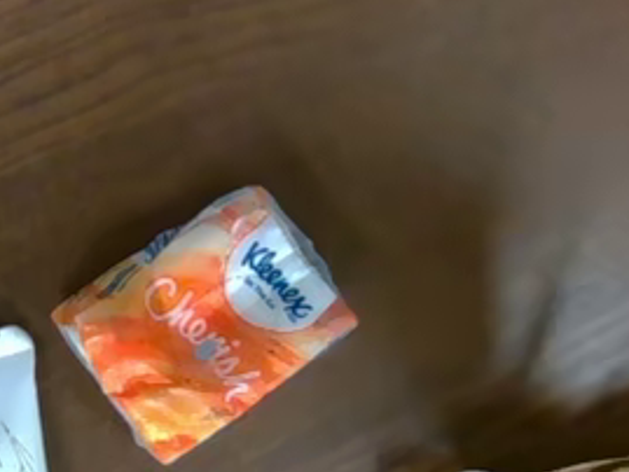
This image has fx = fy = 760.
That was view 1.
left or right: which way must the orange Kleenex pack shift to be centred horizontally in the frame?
Right.
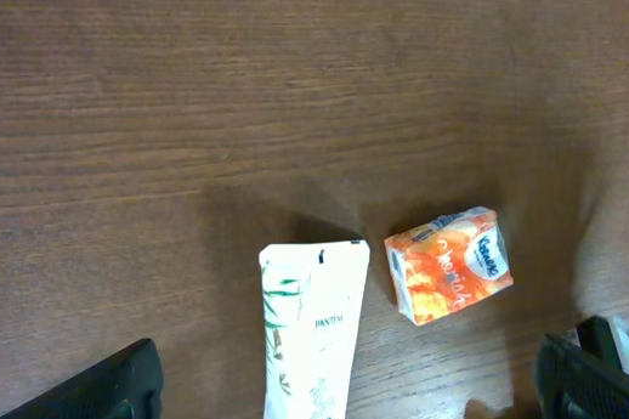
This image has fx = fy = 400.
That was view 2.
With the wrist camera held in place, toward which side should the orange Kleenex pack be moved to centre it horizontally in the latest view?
Left.
